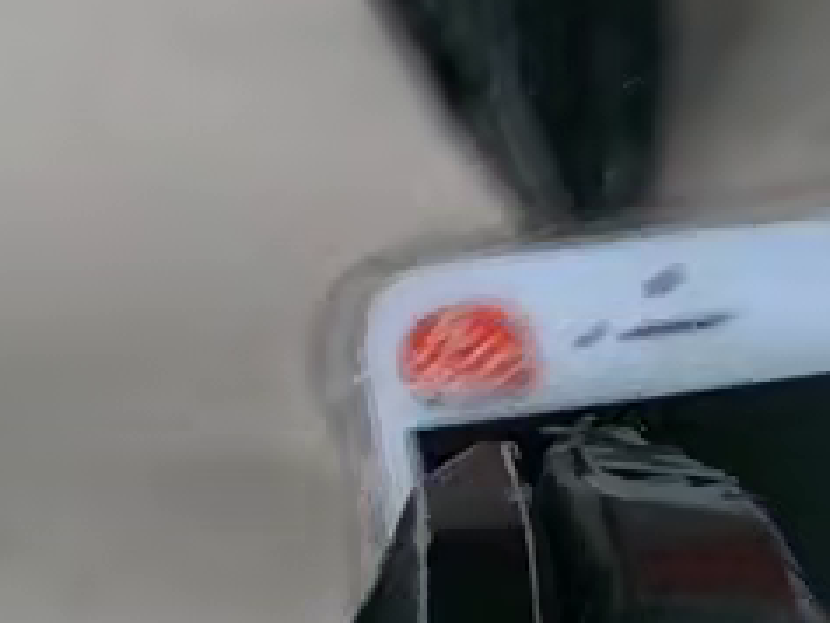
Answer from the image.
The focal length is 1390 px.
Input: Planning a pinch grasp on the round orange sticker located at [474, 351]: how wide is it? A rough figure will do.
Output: 1 centimetre
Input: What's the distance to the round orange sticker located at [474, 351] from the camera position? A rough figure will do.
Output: 12 centimetres
